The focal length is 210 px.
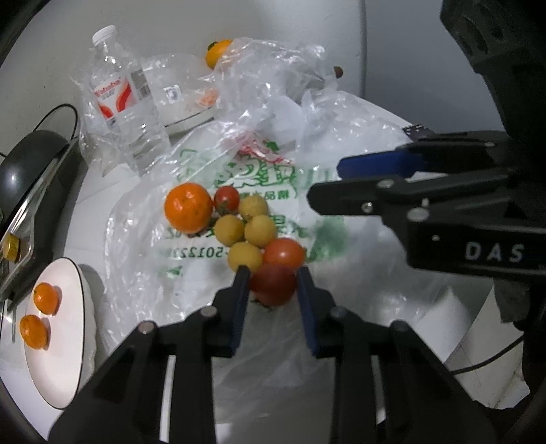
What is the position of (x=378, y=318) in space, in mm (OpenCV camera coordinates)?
(74, 67, 118)

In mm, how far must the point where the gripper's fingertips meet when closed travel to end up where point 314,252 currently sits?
46

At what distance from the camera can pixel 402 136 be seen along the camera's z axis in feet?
0.537

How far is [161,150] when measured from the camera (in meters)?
0.240

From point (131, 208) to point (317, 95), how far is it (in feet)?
0.763

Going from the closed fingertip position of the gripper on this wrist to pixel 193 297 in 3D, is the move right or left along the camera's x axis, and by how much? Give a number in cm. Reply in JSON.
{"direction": "left", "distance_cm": 6.0}

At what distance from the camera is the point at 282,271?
0.118m

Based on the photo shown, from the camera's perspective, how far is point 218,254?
0.170m

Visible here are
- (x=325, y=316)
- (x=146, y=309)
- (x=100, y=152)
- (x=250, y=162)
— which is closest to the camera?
(x=325, y=316)

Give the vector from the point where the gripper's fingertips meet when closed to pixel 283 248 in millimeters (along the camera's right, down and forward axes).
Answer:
(8, -16, 8)

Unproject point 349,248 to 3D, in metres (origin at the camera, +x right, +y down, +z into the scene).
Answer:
(0.062, 0.022, 0.157)

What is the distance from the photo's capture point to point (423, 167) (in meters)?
0.101

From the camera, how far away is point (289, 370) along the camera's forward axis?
108 mm

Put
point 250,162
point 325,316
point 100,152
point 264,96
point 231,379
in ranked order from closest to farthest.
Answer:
point 325,316 < point 231,379 < point 264,96 < point 250,162 < point 100,152

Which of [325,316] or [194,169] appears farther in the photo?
[194,169]

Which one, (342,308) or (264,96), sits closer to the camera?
(342,308)

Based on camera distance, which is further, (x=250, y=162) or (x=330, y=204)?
(x=250, y=162)

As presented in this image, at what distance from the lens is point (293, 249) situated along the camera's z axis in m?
0.139

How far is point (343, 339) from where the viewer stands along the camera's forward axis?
0.206 feet

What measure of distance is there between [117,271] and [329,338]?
5.95 inches

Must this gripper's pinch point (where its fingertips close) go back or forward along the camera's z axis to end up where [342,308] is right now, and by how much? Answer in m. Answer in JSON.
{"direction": "back", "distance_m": 0.052}

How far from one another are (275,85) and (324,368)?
0.266 meters

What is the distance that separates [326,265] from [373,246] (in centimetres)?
4.2

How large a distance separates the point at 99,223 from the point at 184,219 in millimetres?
176

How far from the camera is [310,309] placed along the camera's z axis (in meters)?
0.083

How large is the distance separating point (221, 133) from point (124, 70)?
0.475 feet

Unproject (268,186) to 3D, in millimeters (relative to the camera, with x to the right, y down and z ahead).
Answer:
(-3, -35, 213)
